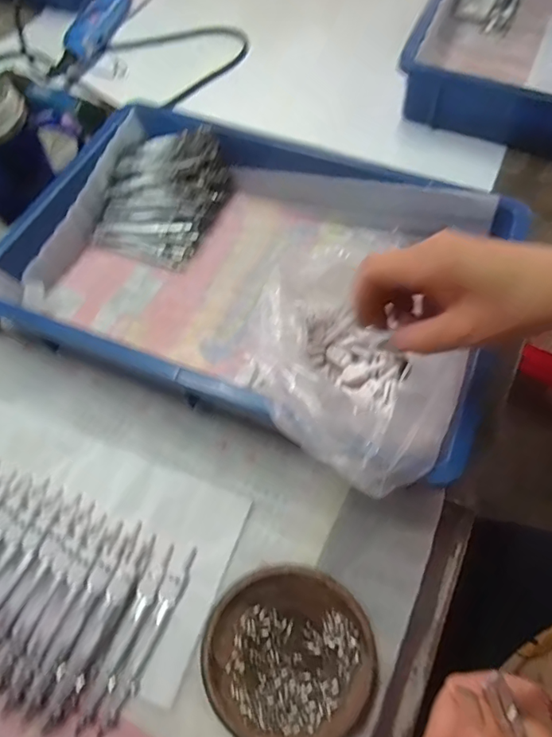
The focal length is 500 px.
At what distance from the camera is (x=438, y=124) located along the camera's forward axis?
2.072ft

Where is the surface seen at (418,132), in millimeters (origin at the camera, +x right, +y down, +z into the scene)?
(185, -305, 650)

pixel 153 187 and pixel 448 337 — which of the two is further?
pixel 153 187

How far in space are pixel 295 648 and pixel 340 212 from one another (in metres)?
0.411

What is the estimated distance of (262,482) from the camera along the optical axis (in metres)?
0.408

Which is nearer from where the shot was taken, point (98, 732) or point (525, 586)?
point (98, 732)

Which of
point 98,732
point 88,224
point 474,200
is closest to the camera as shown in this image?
point 98,732

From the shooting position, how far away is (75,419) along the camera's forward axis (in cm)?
43.9

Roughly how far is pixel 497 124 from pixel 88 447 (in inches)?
23.06

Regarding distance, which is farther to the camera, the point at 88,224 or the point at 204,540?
the point at 88,224

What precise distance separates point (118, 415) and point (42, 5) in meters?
0.690

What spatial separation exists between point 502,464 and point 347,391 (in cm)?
87.6

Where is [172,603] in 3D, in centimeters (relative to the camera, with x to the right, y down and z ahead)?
(-7.6, 17.3, 36.2)

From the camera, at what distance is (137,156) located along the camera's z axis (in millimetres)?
533

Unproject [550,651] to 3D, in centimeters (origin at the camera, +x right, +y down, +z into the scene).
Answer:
(22.2, 22.8, 40.0)

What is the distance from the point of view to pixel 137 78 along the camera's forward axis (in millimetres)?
727

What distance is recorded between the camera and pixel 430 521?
378 millimetres

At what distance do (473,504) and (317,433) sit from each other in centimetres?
94.4

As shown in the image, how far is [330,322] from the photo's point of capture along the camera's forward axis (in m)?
0.460

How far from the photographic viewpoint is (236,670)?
335 millimetres

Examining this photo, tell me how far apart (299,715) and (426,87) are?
2.118 ft

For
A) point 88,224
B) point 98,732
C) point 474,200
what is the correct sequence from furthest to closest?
point 88,224, point 474,200, point 98,732

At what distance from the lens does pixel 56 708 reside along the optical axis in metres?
0.334
